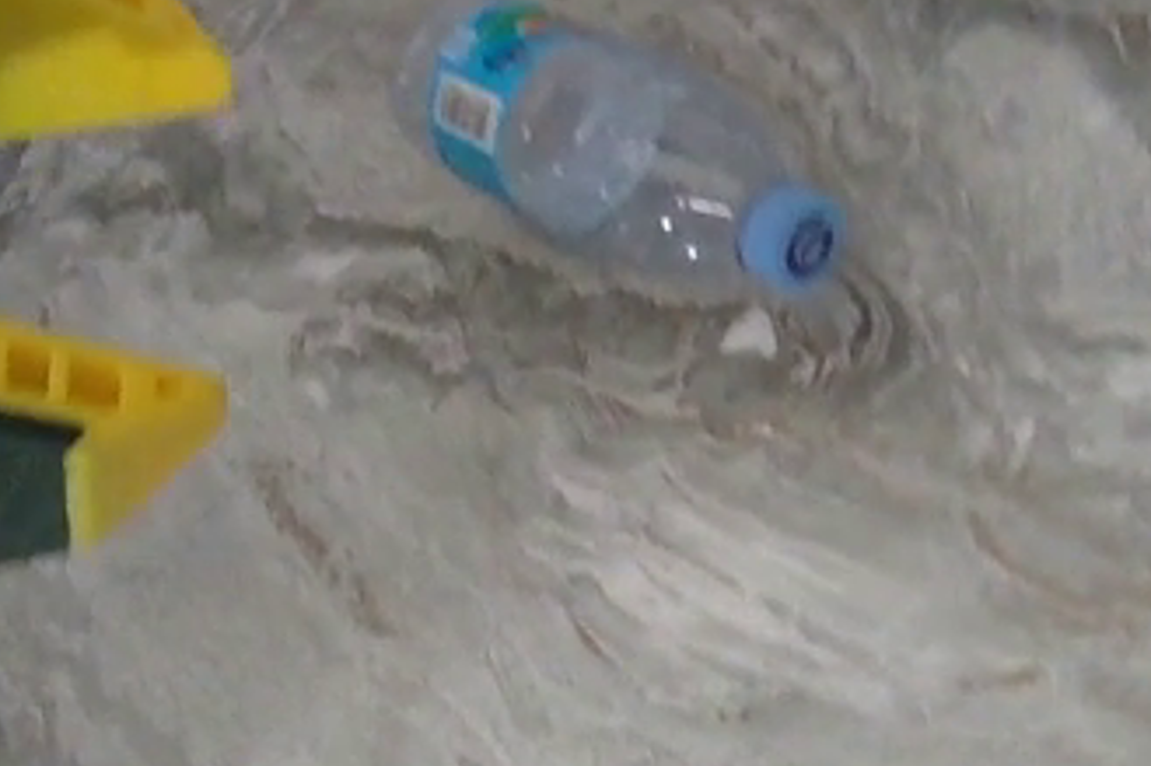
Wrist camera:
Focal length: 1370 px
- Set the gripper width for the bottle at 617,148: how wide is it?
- That'd be about 7 cm.
